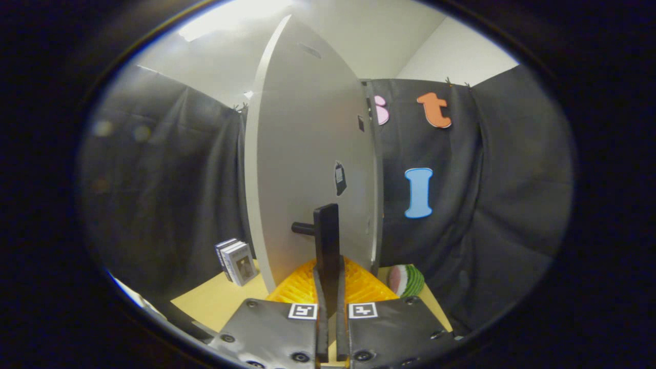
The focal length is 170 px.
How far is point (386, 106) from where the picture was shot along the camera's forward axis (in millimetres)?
780

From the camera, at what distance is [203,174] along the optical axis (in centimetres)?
77.5

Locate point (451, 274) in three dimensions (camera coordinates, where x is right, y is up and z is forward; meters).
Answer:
(0.793, -0.634, 0.764)

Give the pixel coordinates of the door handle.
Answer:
[327, 238]

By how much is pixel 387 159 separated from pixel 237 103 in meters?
1.247

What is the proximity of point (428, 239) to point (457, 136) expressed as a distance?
67.4 cm

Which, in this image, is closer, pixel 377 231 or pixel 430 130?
pixel 377 231

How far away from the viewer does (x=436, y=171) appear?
0.741 meters

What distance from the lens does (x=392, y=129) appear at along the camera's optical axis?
2.591ft

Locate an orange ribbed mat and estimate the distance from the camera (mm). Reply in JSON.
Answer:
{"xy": [359, 282], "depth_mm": 95}

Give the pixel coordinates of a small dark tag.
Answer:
(340, 178)

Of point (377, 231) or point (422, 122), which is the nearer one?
point (377, 231)

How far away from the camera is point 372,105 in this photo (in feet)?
1.302

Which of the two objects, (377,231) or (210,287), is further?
(210,287)

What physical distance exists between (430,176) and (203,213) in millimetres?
1278

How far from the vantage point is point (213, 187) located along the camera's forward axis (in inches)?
33.72

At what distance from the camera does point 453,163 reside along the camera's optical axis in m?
0.700

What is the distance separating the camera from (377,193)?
0.417 meters

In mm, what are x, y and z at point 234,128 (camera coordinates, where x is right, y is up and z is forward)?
(-729, 540, 1025)

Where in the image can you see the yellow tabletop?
(225, 302)

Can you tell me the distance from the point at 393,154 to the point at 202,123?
1145mm

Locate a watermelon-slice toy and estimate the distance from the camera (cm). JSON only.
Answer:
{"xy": [406, 281], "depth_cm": 56.2}
